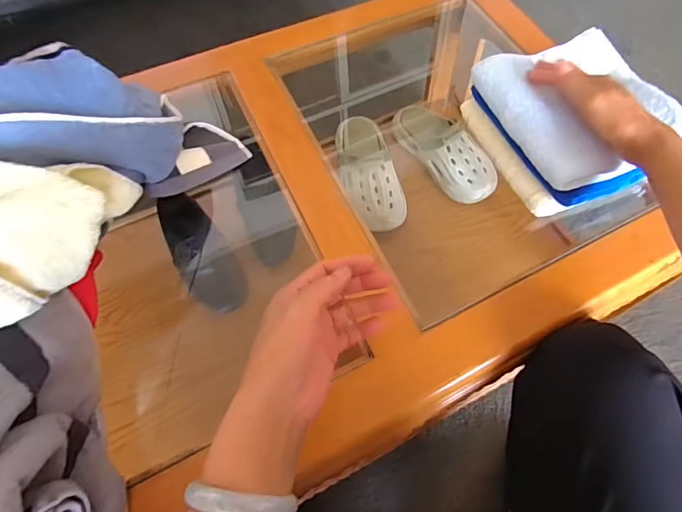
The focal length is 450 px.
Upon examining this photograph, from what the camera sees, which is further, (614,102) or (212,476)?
(614,102)

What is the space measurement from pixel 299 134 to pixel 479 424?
0.56m

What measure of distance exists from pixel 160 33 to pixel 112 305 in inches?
32.50

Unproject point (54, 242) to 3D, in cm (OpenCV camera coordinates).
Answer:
(-21.8, -1.2, 36.1)

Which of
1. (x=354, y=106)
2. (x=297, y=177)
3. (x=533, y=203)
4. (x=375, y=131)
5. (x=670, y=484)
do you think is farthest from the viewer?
(x=354, y=106)

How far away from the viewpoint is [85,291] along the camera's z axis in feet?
1.46

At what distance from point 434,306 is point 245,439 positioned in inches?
23.24

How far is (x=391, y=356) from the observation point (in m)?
0.45

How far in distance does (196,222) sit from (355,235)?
428 millimetres

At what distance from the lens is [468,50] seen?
2.692ft

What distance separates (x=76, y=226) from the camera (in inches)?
14.63

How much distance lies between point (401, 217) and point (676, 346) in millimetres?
551

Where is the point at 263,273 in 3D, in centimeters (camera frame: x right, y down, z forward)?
(-13.7, 2.9, 82.5)

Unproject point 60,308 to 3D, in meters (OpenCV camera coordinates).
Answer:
(-0.243, 0.043, 0.415)

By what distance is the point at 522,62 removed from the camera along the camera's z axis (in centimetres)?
49.1

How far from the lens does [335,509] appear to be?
0.71 meters

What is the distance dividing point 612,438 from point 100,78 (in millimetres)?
553

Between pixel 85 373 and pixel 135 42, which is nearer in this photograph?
pixel 85 373

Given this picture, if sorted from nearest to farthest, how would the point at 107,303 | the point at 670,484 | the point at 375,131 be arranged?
the point at 670,484
the point at 107,303
the point at 375,131

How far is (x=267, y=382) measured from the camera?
0.30 metres

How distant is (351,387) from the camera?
1.463 feet

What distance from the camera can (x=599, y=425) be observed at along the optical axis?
37.4cm

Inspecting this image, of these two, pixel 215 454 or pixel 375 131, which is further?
pixel 375 131
